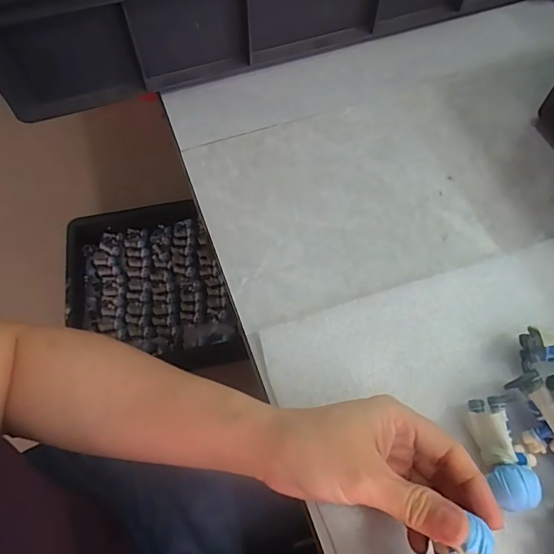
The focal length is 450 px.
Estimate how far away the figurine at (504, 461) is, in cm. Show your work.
Endpoints: (474, 398), (526, 512)
Actual span ≈ 7.5 cm
Apparent span = √((526 - 474)² + (512 - 398)²) = 125 px
Depth = focal length × actual span / apparent span = 450 × 7.5 / 125 = 27.0 cm
